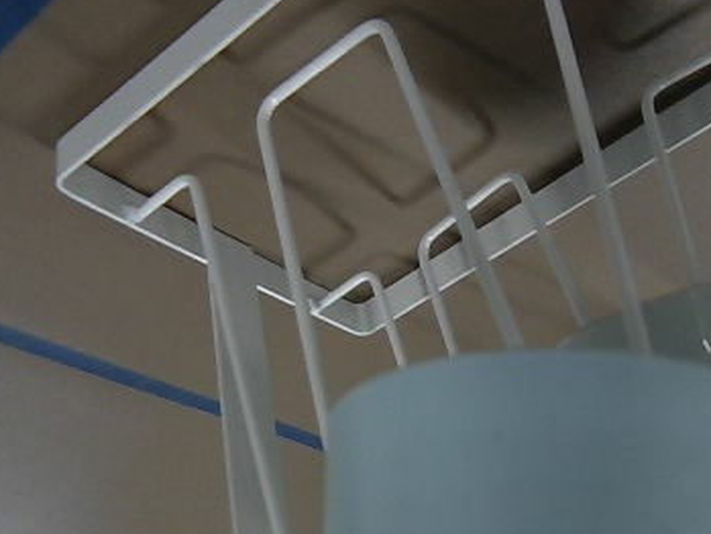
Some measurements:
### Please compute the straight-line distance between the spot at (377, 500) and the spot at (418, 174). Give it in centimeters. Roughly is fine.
Approximately 20 centimeters.

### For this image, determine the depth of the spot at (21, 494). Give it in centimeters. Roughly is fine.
Approximately 45 centimeters.

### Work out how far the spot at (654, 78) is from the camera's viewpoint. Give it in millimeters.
Approximately 285 millimeters.

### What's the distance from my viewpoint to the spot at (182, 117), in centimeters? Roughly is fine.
Approximately 28 centimeters.

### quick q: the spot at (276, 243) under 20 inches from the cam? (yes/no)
Yes.

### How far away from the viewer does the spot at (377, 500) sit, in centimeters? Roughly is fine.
Approximately 12 centimeters.

